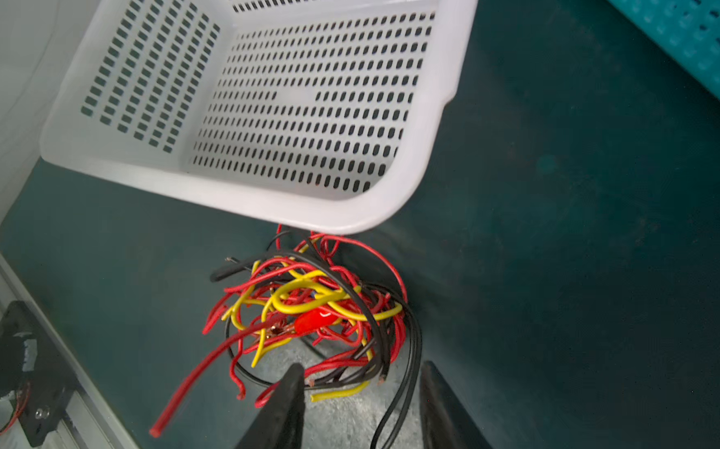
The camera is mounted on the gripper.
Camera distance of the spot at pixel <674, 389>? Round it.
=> around 0.15 m
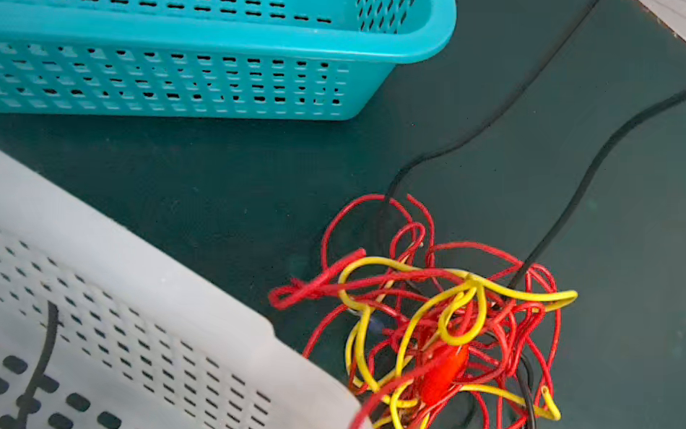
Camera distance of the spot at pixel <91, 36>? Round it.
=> around 0.22 m
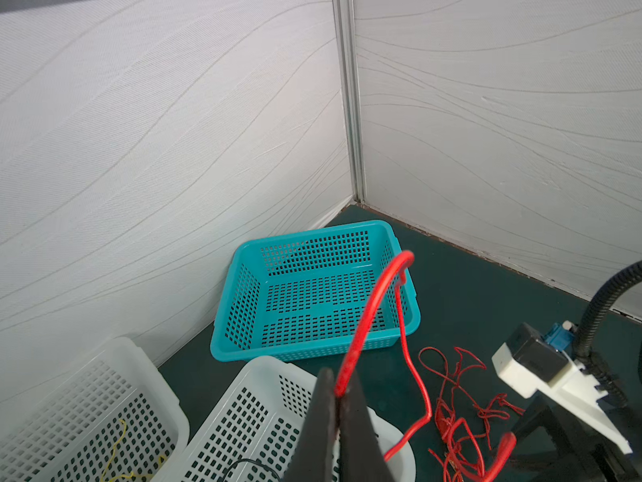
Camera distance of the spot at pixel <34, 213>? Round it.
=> around 0.37 m
